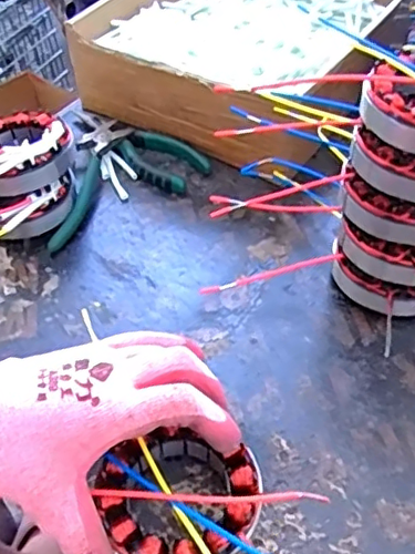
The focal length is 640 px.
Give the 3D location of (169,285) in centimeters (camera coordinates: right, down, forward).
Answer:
(-2.8, 0.6, 47.6)

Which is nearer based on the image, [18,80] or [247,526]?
[247,526]

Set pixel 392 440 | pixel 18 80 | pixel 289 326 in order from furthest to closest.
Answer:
pixel 18 80
pixel 289 326
pixel 392 440

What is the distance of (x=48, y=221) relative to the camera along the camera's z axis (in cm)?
49.9

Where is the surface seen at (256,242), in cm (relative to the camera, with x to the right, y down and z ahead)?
(3.9, -2.8, 50.7)

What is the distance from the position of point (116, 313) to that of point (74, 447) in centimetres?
15.4

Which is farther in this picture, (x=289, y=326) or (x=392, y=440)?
(x=289, y=326)

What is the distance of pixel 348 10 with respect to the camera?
68.3cm

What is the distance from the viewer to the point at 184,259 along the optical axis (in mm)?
492

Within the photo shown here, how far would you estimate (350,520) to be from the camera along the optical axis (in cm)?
36.1

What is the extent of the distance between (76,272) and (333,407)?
0.213 m

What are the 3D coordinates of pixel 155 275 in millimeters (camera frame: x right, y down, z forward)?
(-39, -2, 483)

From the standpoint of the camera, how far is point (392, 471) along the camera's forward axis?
37.8cm

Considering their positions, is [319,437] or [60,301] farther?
[60,301]

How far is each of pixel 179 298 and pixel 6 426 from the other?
18.3cm

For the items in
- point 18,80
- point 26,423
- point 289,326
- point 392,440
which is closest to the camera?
point 26,423

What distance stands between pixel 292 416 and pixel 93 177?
10.70 inches

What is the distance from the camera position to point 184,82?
0.520 meters

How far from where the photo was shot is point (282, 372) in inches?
16.79

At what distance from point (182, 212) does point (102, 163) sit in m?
0.088

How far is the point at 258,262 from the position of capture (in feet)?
1.618

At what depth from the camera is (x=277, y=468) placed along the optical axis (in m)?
0.382

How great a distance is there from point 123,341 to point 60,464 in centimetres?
8.1
